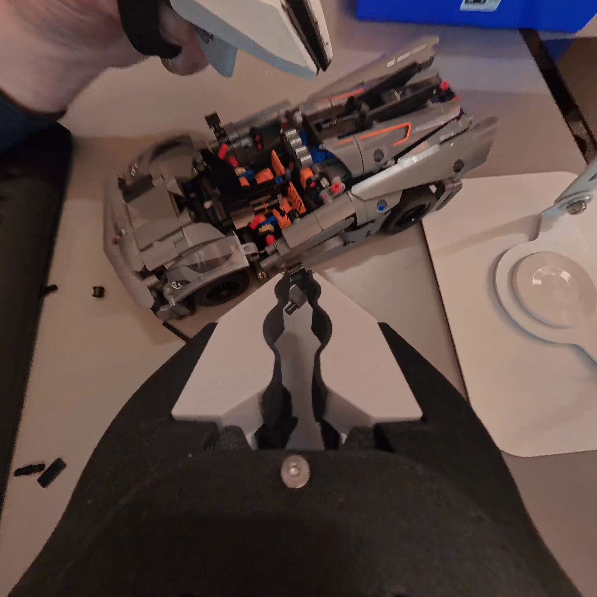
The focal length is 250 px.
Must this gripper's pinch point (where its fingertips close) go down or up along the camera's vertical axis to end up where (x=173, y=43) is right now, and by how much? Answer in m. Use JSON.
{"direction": "up", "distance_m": 0.116}

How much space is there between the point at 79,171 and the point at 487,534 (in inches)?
14.00

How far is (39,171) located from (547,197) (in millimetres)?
456

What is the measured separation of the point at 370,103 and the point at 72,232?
0.268 metres

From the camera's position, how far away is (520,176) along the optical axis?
0.773 feet

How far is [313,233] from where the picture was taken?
163 mm

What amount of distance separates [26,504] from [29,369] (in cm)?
9.0

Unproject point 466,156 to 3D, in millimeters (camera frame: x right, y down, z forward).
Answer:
(115, -97, 171)

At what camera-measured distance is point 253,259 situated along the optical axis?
18.5cm

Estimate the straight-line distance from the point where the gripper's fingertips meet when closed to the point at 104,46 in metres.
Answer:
0.217

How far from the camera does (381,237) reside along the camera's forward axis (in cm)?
22.2

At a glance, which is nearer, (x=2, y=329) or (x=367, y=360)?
(x=367, y=360)

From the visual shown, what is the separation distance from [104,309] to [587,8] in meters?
0.582

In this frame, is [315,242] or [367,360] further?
[315,242]

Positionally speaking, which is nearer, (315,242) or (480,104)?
(315,242)

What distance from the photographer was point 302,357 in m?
0.193

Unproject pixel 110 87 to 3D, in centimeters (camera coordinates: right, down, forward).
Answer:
(-20.5, -23.0, 27.3)

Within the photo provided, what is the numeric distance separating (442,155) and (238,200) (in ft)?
0.469

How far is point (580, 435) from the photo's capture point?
17.4 cm

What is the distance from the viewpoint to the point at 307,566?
0.127 ft

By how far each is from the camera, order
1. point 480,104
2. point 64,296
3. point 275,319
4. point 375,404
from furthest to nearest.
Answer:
1. point 480,104
2. point 64,296
3. point 275,319
4. point 375,404

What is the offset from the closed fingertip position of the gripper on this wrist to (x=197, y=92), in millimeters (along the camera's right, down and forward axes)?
(-110, -209, 120)

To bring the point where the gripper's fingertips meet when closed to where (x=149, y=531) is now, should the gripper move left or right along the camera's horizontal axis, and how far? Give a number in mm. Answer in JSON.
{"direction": "left", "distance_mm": 25}

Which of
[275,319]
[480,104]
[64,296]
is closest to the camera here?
[275,319]

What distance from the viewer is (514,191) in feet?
0.758

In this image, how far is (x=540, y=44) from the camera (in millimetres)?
294

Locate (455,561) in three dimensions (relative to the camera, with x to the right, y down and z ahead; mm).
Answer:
(25, 41, 39)
